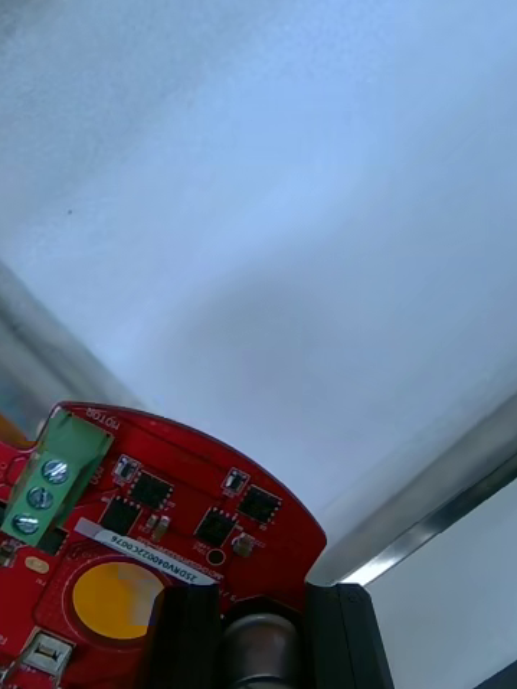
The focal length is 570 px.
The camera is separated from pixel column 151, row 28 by 0.183 metres.
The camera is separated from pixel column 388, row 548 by 0.225 metres.
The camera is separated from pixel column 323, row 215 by 0.208 metres.
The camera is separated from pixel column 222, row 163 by 0.198 metres.
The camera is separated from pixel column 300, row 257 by 0.212 metres.
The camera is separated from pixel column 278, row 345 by 0.220 metres.
